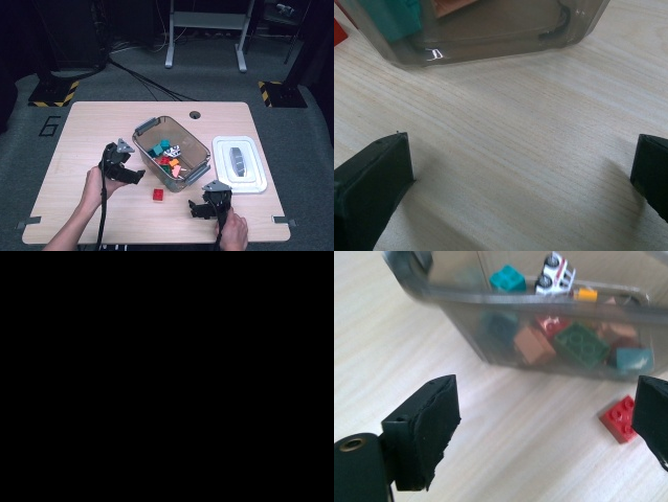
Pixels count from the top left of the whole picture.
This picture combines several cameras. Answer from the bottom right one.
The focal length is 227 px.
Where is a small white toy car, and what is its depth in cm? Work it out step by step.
Location: (555, 272)
Opposite edges: (542, 270), (572, 283)
Span in pixels = sqrt((572 - 542)^2 + (283 - 270)^2) = 33 px
True span: about 3.6 cm
Depth = focal length * true span / span in pixels = 227 * 3.6 / 33 = 24.8 cm
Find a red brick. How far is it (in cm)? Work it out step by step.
Location: (619, 418)
Opposite edges: (613, 405), (636, 436)
Span in pixels = sqrt((636 - 613)^2 + (436 - 405)^2) = 39 px
True span: about 3.3 cm
Depth = focal length * true span / span in pixels = 227 * 3.3 / 39 = 19.2 cm
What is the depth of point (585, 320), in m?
0.121
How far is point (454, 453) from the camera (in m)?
0.217
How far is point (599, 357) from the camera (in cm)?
18.6
